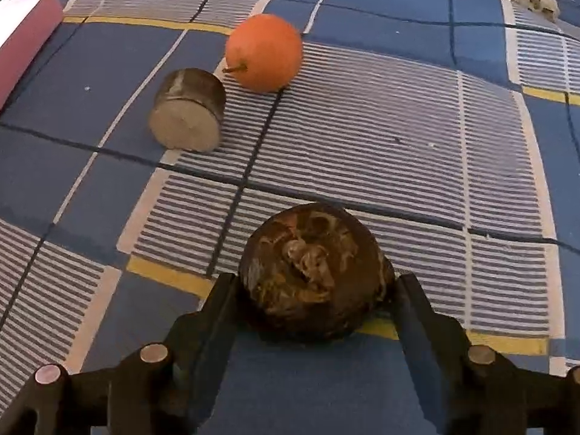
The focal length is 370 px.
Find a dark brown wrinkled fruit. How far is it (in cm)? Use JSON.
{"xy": [316, 269], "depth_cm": 9.9}
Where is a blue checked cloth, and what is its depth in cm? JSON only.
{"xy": [574, 193], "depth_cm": 15.1}
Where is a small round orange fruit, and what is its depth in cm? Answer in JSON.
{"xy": [262, 54], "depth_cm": 15.8}
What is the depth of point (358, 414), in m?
0.097
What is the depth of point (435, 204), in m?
0.145
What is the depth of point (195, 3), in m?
0.228
